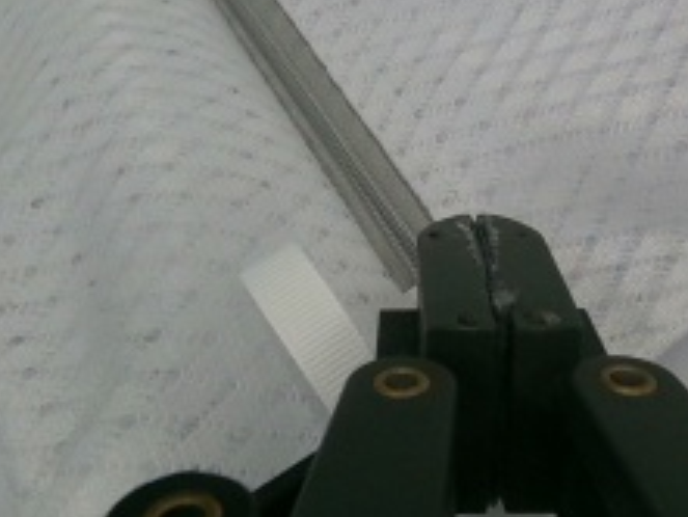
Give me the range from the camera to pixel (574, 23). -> The distance between the lens and pixel (574, 23) is 132 mm.
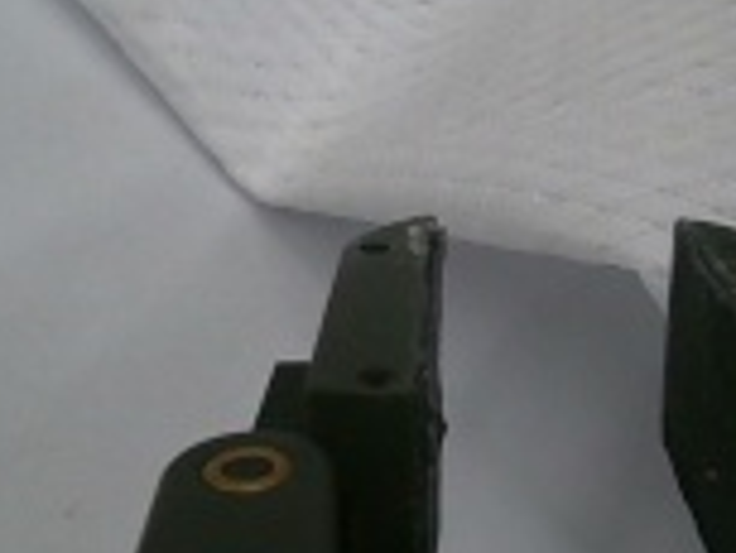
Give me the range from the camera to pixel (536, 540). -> The distance between the lens and pixel (536, 540) is 156 mm.
